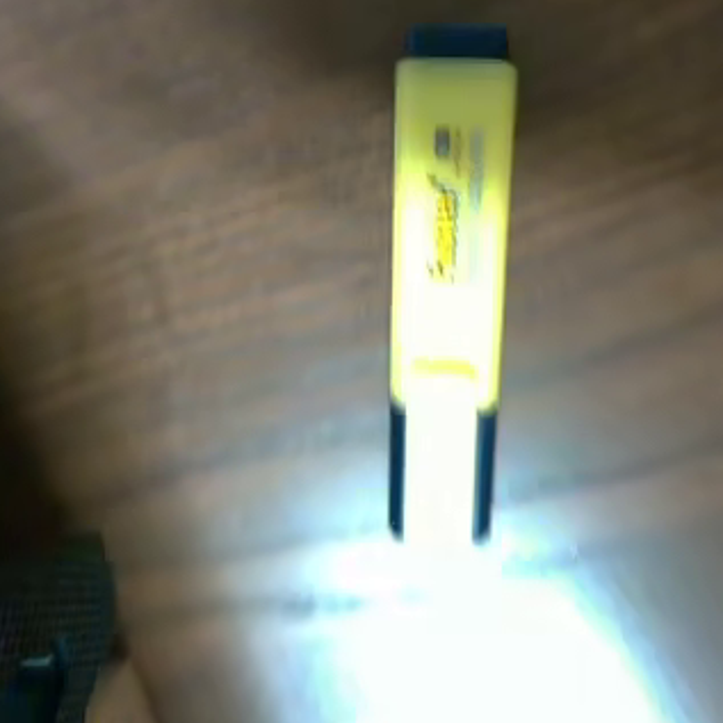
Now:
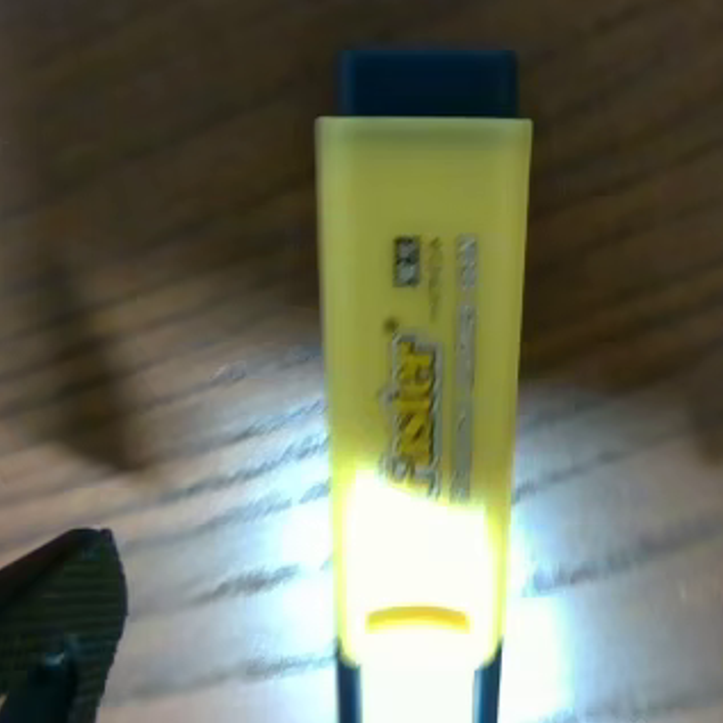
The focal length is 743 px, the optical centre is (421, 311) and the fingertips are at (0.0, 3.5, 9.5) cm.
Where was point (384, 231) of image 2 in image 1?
[430, 123]
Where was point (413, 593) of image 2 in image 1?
[442, 350]
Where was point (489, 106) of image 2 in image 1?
[493, 53]
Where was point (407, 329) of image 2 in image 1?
[441, 180]
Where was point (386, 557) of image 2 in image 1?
[426, 327]
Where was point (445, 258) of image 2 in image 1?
[464, 142]
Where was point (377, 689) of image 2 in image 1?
[416, 428]
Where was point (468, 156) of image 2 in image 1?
[480, 82]
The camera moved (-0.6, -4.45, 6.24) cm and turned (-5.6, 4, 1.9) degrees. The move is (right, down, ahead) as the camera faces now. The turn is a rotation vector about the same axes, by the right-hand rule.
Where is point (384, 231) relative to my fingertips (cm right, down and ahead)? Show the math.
In image 1: (430, 123)
Lens distortion: small
With the camera's turn undone = (430, 123) rotated by (5.6, -4, -1.9) degrees = (370, 44)
Parallax in y = 44 - 231 = -187 px
Pixels from centre = 44 - 311 = -267 px
Depth = (focal length * move down - pixels from centre * move ahead) / parallax = (743 * (-4.45) - (-267) * 6.24) / (-187) = (-3306.35 - (-1666.08)) / (-187) = -1640.27 / (-187) = 8.8 cm
Right of the camera = (x - centre x) * depth / focal length = (384 - 421) * 8.8 / 743 = -0.4 cm
Down from the camera = (y - centre y) * depth / focal length = (231 - 311) * 8.8 / 743 = -0.9 cm
From the fingertips = (right, down, depth) - fingertips = (-0.4, -0.9, 8.8) - (0.0, 3.5, 9.5) = (-0.4, -4.4, -0.7) cm
Between the fingers? no
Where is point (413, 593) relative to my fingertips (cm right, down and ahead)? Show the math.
In image 1: (442, 350)
Lens distortion: small
With the camera's turn undone = (442, 350) rotated by (5.6, -4, -1.9) degrees = (390, 277)
Parallax in y = 277 - 593 = -316 px
Pixels from centre = 277 - 311 = -34 px
Depth = (focal length * move down - pixels from centre * move ahead) / parallax = (743 * (-4.45) - (-34) * 6.24) / (-316) = (-3306.35 - (-212.16)) / (-316) = -3094.19 / (-316) = 9.8 cm
Right of the camera = (x - centre x) * depth / focal length = (413 - 421) * 9.8 / 743 = -0.1 cm
Down from the camera = (y - centre y) * depth / focal length = (593 - 311) * 9.8 / 743 = 3.7 cm
From the fingertips = (right, down, depth) - fingertips = (-0.1, 3.7, 9.8) - (0.0, 3.5, 9.5) = (-0.1, 0.2, 0.3) cm
Between the fingers? yes
